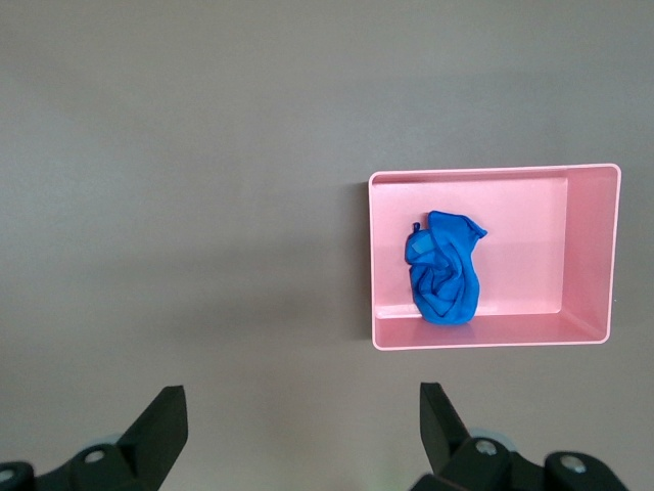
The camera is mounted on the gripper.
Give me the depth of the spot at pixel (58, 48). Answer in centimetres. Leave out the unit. 58.5
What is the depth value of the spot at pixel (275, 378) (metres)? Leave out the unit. 0.654
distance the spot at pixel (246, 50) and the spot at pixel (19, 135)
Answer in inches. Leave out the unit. 14.9
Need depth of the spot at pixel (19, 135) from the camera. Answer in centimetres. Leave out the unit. 60.7
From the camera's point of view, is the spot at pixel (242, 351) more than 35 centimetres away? Yep
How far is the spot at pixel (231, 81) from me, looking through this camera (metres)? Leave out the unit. 0.585
